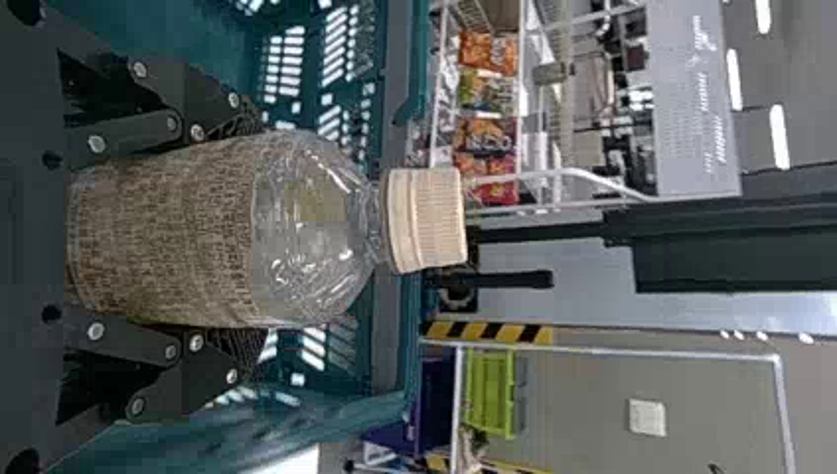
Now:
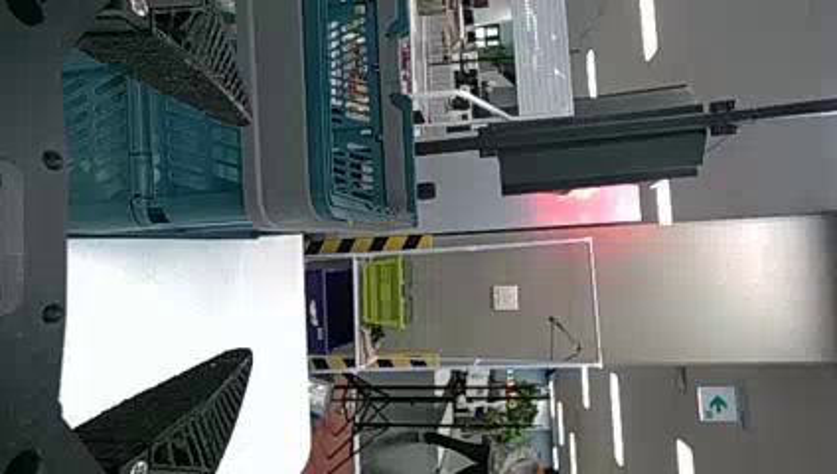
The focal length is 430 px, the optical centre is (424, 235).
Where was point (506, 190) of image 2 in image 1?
[642, 287]
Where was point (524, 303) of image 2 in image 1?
[673, 429]
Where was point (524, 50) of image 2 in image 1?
[666, 116]
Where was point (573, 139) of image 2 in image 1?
[740, 227]
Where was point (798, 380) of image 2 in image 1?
out of view
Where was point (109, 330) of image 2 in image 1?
out of view
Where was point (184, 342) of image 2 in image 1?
out of view
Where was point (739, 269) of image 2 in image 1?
out of view
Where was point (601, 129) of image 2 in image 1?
[785, 216]
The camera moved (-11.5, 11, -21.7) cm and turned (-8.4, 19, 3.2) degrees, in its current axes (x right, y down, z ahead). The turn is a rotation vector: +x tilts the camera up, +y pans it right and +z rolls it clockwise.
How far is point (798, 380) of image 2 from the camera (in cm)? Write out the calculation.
Match in image 1: out of view, so can't triangulate
Depth by eye ≈ 241.9 cm
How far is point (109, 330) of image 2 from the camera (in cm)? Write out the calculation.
Match in image 1: out of view, so can't triangulate
Depth by eye ≈ 40.8 cm
